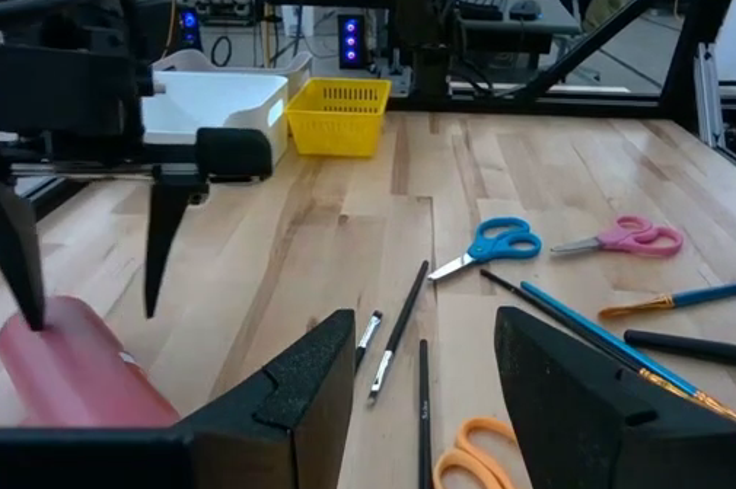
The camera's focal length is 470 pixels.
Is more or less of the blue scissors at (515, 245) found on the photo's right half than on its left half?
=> more
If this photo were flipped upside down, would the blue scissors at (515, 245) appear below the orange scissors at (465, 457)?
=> yes
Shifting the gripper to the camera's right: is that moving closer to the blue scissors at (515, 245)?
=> yes
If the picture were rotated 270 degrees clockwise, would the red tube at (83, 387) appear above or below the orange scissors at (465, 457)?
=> below
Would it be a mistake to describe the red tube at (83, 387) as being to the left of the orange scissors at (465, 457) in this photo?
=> no
